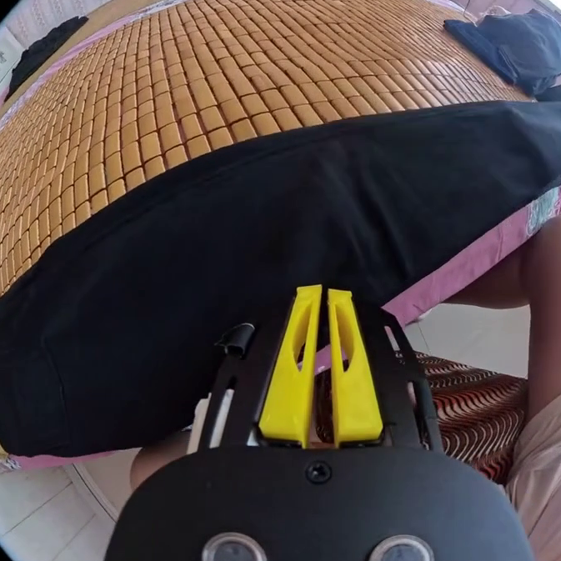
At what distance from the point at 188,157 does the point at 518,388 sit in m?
0.56

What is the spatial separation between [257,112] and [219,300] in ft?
0.67

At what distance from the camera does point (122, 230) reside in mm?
195

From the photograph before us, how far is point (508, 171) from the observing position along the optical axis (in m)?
0.20

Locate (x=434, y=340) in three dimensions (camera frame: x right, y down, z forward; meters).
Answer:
(0.540, 0.216, 0.693)

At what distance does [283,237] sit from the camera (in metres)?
0.19

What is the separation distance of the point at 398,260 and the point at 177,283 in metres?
0.19

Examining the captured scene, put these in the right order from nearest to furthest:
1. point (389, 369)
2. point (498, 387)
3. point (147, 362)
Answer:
point (389, 369) → point (147, 362) → point (498, 387)

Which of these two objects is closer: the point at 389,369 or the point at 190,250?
the point at 389,369

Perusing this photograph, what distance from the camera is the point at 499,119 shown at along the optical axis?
209mm

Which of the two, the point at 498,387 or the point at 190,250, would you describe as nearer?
the point at 190,250

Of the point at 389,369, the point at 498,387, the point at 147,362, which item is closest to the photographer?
the point at 389,369

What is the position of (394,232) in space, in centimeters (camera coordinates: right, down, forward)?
(9.9, -4.4, 18.7)

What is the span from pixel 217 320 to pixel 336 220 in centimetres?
12.8

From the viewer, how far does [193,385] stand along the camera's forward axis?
0.594 feet

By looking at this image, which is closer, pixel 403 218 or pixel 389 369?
pixel 389 369

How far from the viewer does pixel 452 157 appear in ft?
0.65

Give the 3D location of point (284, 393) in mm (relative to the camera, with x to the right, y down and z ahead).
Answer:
(0, 36, 70)

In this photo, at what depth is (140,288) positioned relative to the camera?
0.617 ft

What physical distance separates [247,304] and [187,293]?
51mm

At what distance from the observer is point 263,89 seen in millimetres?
231

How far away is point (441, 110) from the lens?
218 mm

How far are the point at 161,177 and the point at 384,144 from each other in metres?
0.23
